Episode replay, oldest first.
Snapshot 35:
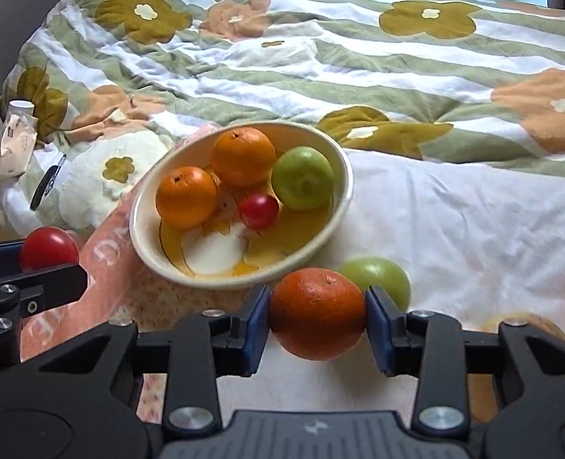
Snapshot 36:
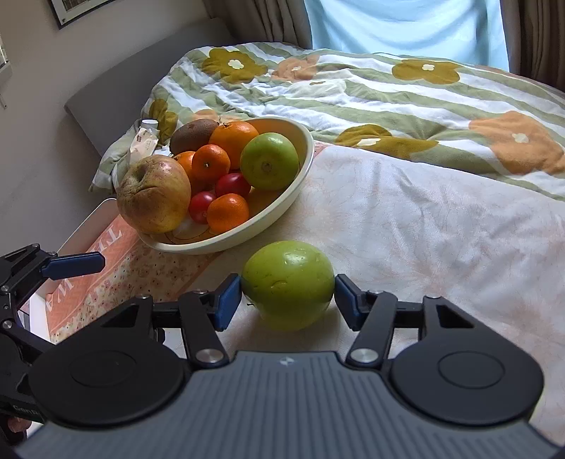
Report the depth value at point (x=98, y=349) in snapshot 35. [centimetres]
8.8 cm
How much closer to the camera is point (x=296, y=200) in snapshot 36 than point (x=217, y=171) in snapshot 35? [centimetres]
15.0 cm
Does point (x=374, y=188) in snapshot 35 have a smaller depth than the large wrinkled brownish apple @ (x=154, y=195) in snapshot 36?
no
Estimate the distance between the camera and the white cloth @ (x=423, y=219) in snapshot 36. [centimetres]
18.4 cm
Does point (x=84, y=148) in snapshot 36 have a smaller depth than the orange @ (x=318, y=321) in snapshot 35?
no
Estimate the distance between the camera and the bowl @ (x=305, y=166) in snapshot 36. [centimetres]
21.4 cm
